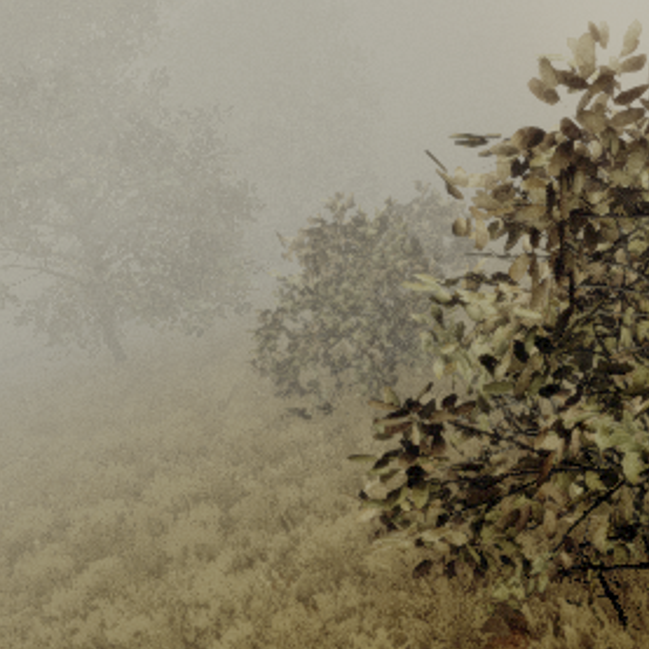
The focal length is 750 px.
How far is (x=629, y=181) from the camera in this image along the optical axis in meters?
3.27

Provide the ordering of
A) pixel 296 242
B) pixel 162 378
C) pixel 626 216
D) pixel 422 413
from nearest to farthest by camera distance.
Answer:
pixel 626 216, pixel 422 413, pixel 296 242, pixel 162 378

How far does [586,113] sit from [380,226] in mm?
10382

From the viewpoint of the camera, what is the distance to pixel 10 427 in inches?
943

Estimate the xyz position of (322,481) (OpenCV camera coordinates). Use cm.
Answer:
(5, 207, 997)

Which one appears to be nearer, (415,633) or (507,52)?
(415,633)

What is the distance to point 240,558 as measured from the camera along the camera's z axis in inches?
344

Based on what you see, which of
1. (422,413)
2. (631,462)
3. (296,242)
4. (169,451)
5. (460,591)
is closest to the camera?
(631,462)

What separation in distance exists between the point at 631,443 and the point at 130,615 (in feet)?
19.6

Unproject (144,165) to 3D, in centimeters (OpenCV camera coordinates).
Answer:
(-521, -484, 2499)

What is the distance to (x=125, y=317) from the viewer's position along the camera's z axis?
33191mm

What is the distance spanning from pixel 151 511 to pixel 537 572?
6.05 m

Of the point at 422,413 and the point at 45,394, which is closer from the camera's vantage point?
the point at 422,413

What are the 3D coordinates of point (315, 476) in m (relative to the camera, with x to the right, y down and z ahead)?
(-0.04, 2.01, 10.01)

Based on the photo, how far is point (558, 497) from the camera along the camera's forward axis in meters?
4.07

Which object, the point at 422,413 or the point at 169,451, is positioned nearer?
the point at 422,413

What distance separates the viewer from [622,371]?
3.13 m

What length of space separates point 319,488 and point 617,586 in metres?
5.10

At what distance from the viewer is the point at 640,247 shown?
170 inches

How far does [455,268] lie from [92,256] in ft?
47.2
